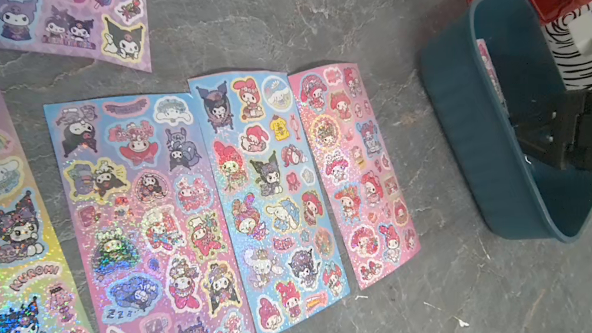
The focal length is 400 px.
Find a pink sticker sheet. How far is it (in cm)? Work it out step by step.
Position in the image: (337, 112)
Opposite edges: (320, 66), (392, 271)
Size in the image = √((392 - 320)² + (271 - 66)²) = 217 px
Physical size ≈ 17.0 cm
Depth = focal length · physical size / size in the image = 400 · 17.0 / 217 = 31.3 cm
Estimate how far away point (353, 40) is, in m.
0.367
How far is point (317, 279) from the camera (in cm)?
28.9
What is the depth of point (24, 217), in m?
0.198
